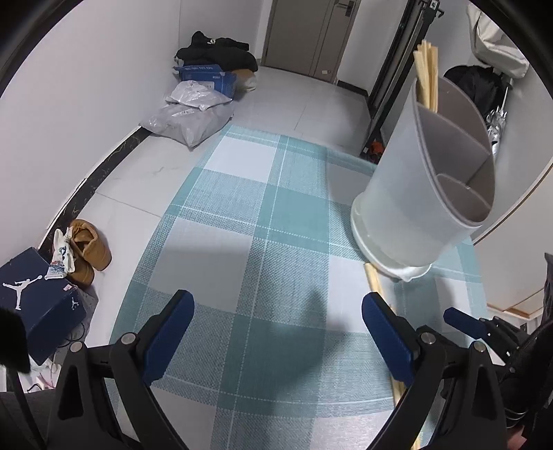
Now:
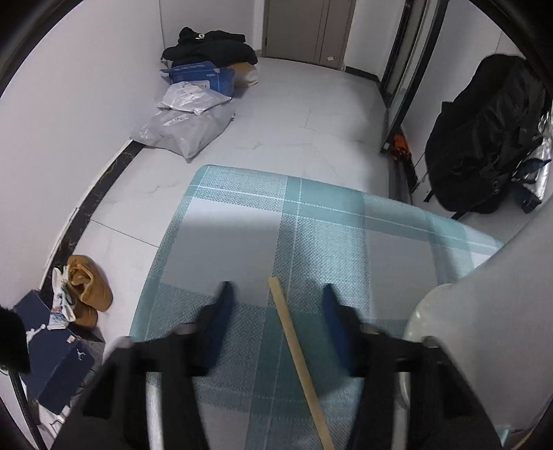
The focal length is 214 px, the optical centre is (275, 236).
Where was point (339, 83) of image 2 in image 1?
[331, 95]
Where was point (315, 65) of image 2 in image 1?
[310, 77]
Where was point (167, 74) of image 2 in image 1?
[177, 72]
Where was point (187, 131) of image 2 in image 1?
[193, 123]
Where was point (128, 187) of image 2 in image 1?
[133, 167]
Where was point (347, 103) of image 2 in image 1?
[335, 113]
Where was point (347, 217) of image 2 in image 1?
[315, 156]
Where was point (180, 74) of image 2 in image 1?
[189, 74]
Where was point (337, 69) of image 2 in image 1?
[329, 82]
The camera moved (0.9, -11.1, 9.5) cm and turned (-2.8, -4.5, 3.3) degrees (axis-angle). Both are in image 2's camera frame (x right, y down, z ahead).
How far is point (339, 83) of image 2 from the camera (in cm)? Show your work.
In image 1: (331, 95)
Lens distortion: too large to triangulate
Depth ≈ 139.8 cm
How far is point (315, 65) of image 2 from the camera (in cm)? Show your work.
In image 1: (310, 77)
Lens distortion: too large to triangulate
Depth ≈ 165.3 cm
